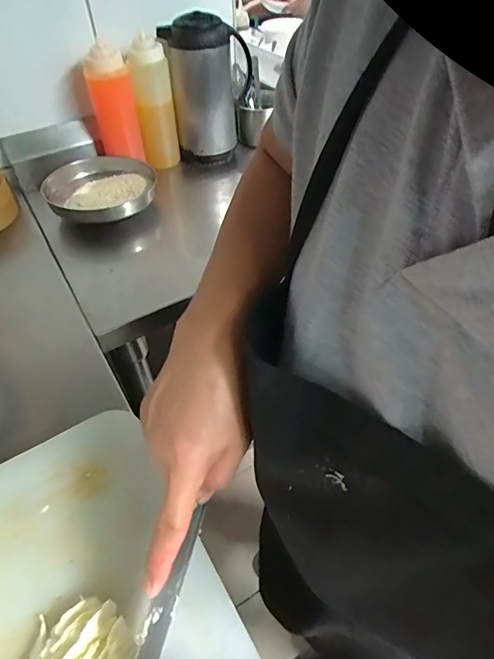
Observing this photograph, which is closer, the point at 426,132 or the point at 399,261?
the point at 426,132

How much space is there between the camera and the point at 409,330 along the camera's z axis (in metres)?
0.20

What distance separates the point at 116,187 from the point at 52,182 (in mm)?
115

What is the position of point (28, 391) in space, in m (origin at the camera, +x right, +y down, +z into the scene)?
(-0.345, 0.097, 0.661)

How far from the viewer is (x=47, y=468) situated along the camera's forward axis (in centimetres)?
42.0

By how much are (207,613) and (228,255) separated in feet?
0.94

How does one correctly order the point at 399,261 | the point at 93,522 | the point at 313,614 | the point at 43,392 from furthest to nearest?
the point at 43,392
the point at 313,614
the point at 93,522
the point at 399,261

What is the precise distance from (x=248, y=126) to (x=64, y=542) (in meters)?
0.89

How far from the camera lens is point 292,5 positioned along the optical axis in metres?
1.48

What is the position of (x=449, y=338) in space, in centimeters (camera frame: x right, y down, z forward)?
(9.3, 0.4, 19.3)

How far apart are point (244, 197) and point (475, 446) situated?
273mm

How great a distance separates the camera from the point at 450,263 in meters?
0.16

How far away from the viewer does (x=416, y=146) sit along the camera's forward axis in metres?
0.18

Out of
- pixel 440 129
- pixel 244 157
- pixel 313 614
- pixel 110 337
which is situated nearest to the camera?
pixel 440 129

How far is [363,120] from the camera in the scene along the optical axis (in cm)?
20.2

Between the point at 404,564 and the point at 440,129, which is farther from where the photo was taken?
the point at 404,564

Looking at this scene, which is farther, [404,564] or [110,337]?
[110,337]

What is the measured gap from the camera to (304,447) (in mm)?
249

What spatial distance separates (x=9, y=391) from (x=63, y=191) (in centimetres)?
40.5

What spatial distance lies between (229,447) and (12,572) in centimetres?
23.5

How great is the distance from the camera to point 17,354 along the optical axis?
26.40 inches

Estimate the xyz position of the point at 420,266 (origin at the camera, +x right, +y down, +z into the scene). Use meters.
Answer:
(0.074, -0.027, 0.180)

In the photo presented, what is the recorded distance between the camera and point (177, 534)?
277 mm
